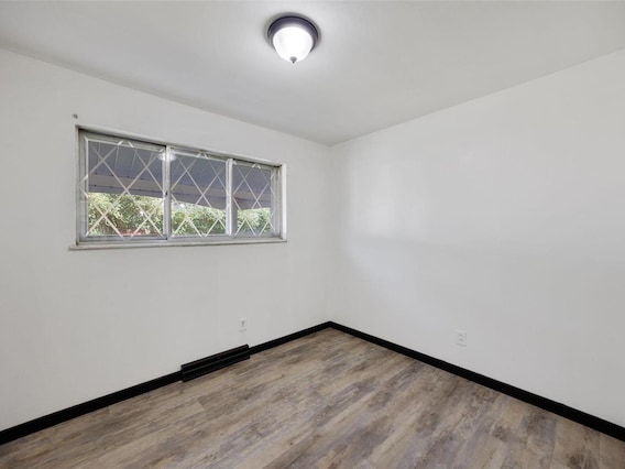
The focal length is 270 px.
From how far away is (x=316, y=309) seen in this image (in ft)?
11.3

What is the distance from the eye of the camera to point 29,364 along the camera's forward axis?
1.74 metres

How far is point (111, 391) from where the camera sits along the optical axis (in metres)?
2.02

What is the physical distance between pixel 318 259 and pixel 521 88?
2.54 m

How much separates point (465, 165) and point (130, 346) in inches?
123

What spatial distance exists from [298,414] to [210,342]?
109 centimetres

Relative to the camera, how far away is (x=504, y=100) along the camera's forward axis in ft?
6.79

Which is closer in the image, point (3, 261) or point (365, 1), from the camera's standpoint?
point (365, 1)

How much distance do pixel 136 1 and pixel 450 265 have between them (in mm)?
2765

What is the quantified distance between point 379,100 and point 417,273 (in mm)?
1651

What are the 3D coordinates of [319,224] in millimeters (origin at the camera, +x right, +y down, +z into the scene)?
(96, -134, 3475)

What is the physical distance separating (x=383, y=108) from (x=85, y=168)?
247cm

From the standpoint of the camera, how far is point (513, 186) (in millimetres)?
2032

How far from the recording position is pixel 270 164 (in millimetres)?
3083

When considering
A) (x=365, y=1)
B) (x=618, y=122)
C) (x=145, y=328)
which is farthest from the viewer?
(x=145, y=328)

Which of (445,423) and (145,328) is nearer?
(445,423)

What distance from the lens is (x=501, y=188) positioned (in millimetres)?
2096

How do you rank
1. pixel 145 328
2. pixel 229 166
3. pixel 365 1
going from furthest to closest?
pixel 229 166 → pixel 145 328 → pixel 365 1

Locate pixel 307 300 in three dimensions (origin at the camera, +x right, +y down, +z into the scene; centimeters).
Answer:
(-6, 82, 334)

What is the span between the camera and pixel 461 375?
91.1 inches

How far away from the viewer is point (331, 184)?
355 cm

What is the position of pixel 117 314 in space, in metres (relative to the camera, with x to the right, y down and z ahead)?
(-1.48, 0.61, 2.05)

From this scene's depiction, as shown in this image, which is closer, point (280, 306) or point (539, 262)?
point (539, 262)
